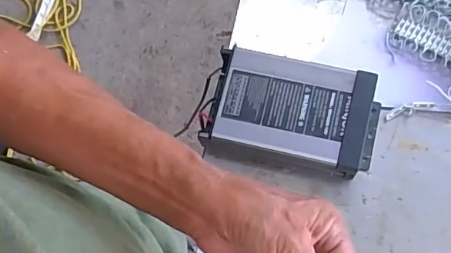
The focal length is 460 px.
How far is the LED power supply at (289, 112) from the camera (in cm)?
51.9
